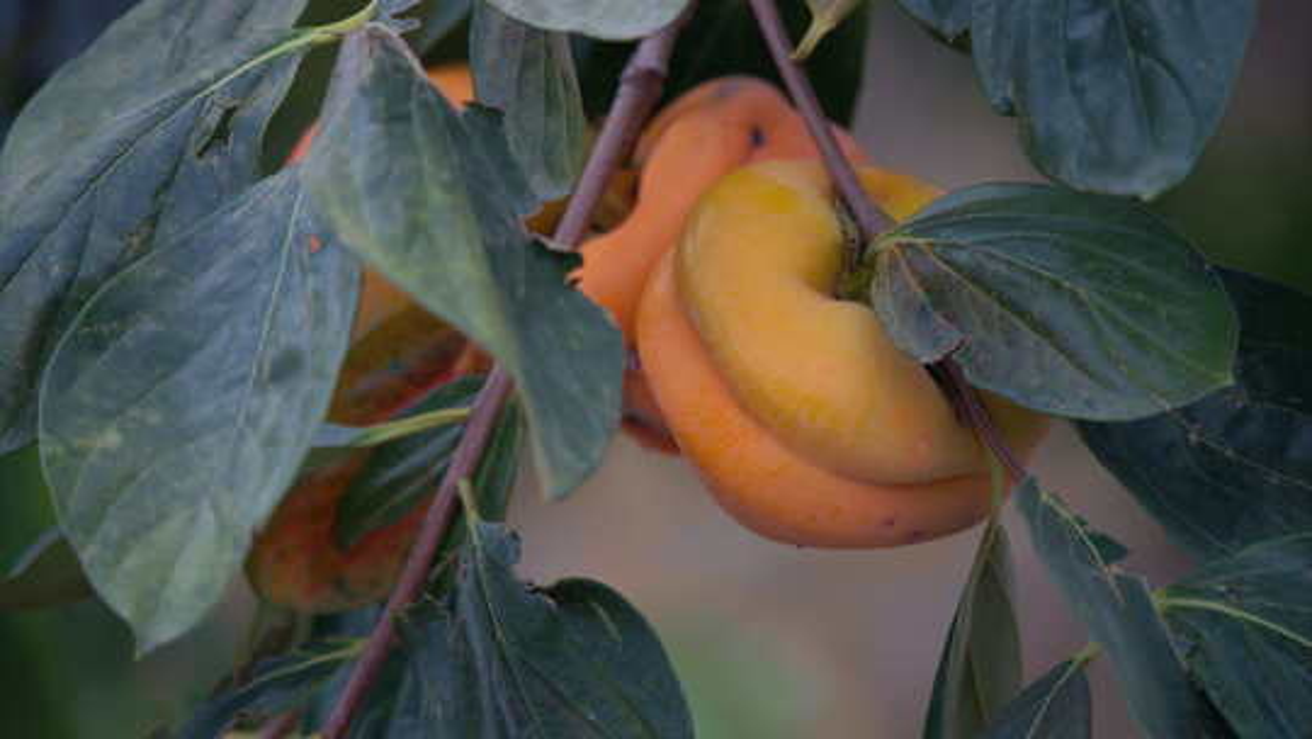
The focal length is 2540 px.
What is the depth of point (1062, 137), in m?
0.335
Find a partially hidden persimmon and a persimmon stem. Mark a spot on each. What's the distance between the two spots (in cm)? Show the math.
Partially hidden persimmon: pixel (363, 397), depth ≈ 44.2 cm
Persimmon stem: pixel (982, 419), depth ≈ 36.0 cm
Gap in the image plane ≈ 9.7 cm
Depth gap = 44.2 - 36.0 = 8.2 cm
Straight-line distance = √(gap in the image plane² + depth gap²) = √(9.7² + 8.2²) = 12.7 cm
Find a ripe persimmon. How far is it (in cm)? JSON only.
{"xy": [807, 375], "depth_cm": 35.6}
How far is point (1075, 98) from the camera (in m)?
0.338
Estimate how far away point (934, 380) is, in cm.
36.3
